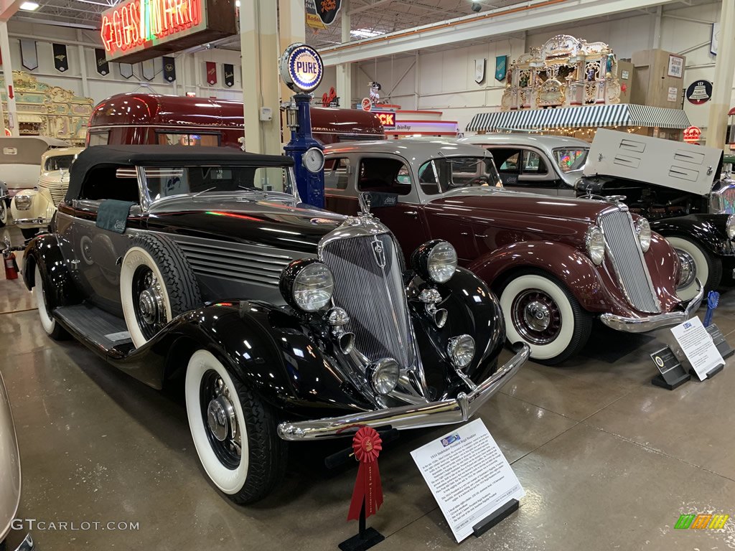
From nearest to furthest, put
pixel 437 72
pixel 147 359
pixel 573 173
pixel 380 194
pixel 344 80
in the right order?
pixel 147 359, pixel 380 194, pixel 573 173, pixel 344 80, pixel 437 72

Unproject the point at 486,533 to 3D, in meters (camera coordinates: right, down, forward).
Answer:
(0.49, 1.06, 2.23)

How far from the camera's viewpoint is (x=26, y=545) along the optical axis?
161 centimetres

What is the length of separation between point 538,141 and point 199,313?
566 centimetres

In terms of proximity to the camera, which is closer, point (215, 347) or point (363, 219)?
point (215, 347)

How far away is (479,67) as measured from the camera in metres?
22.1

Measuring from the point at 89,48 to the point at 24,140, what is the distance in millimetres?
12874

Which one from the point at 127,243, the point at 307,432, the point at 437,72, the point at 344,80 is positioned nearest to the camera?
the point at 307,432

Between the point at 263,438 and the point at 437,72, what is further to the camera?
the point at 437,72

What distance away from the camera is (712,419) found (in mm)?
3211

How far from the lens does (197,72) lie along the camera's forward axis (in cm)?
2453

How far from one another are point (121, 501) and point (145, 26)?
942cm

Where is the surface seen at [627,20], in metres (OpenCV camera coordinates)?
(8.38, -8.22, 17.44)

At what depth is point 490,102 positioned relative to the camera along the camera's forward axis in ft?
72.3

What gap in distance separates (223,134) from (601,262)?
21.1 ft

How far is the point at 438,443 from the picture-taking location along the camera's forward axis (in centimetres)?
222

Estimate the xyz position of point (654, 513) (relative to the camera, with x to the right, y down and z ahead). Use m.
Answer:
(1.24, 1.03, 2.35)

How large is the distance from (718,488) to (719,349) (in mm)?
1928

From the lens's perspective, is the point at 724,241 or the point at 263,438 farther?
the point at 724,241

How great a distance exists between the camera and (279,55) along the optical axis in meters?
7.99

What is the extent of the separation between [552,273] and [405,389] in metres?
1.89

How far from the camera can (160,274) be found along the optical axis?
2891 millimetres

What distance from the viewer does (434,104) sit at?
24562 millimetres
